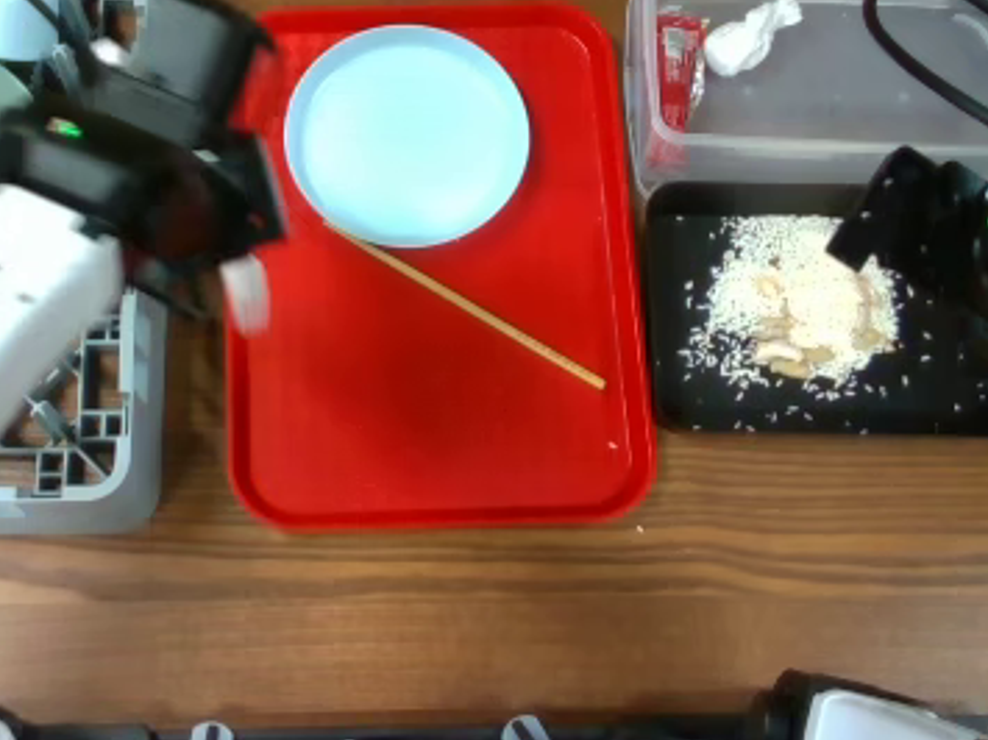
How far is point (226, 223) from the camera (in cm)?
67.3
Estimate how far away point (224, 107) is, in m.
0.597
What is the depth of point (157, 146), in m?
0.519
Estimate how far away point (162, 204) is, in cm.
52.1
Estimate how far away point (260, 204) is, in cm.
68.9
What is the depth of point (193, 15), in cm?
56.8
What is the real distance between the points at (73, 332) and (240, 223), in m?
0.194
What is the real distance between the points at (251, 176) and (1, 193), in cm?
21.1
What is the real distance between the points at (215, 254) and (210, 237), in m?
0.038
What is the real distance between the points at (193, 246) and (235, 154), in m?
0.074
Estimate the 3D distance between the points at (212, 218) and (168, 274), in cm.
6.6
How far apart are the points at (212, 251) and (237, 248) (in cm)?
1.5
